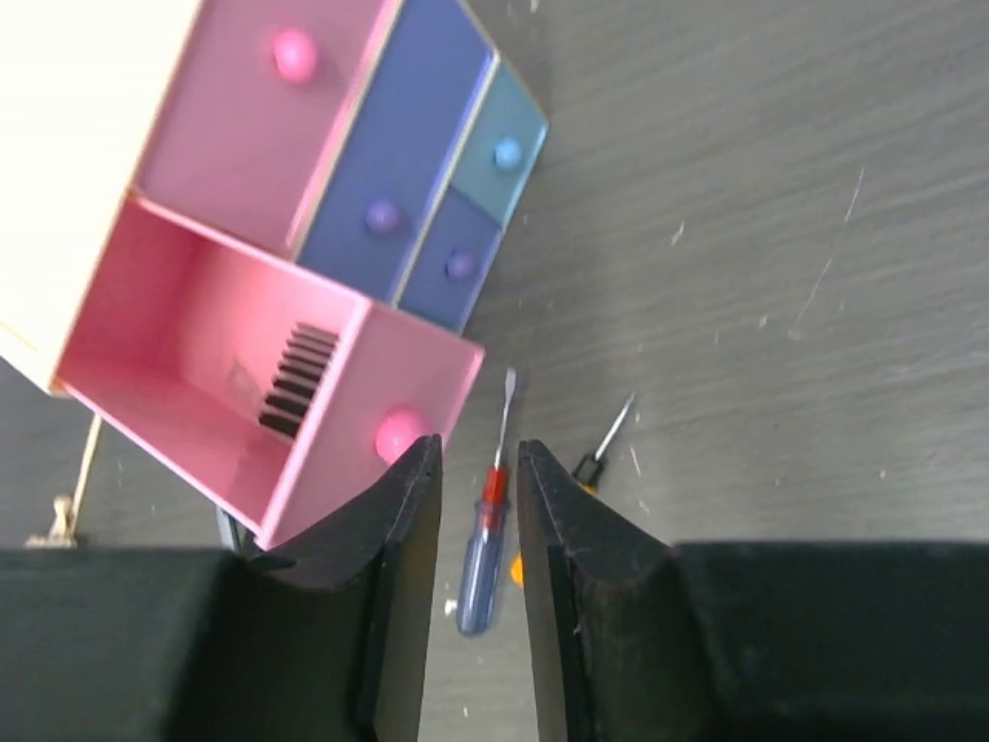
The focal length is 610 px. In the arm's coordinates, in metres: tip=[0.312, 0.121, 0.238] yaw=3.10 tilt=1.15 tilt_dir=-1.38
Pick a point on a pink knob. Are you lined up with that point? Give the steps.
Pink knob: at (404, 425)
Where the gripper would land if lowered vertically: (662, 485)
Error right in the picture ≈ -0.040 m
Error up in the picture ≈ 0.011 m
Picture right, in the arm's axes = (cos(yaw), sin(yaw)) = (cos(3.10), sin(3.10)) = (-0.999, 0.042)
Picture up, in the arm's axes = (-sin(yaw), cos(yaw)) = (-0.042, -0.999)
Move = error right * picture right + error up * picture up = -0.040 * (-0.999, 0.042) + 0.011 * (-0.042, -0.999) = (0.039, -0.013) m
Goal = tip + move = (0.312, 0.121) + (0.039, -0.013) = (0.351, 0.108) m
Distance to move = sqrt(0.039^2 + (-0.013)^2) = 0.041 m
Lined up (within 0.02 m)? 0.041 >= 0.02, so no
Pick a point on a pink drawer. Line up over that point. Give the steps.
Pink drawer: at (266, 93)
Where the gripper would land if lowered vertically: (662, 485)
Error right in the picture ≈ -0.101 m
Error up in the picture ≈ 0.145 m
Picture right, in the arm's axes = (cos(yaw), sin(yaw)) = (cos(3.10), sin(3.10)) = (-0.999, 0.042)
Picture up, in the arm's axes = (-sin(yaw), cos(yaw)) = (-0.042, -0.999)
Move = error right * picture right + error up * picture up = -0.101 * (-0.999, 0.042) + 0.145 * (-0.042, -0.999) = (0.095, -0.149) m
Goal = tip + move = (0.312, 0.121) + (0.095, -0.149) = (0.407, -0.028) m
Distance to move = sqrt(0.095^2 + (-0.149)^2) = 0.177 m
Lined up to begin with (within 0.02 m)? 0.177 >= 0.02, so no
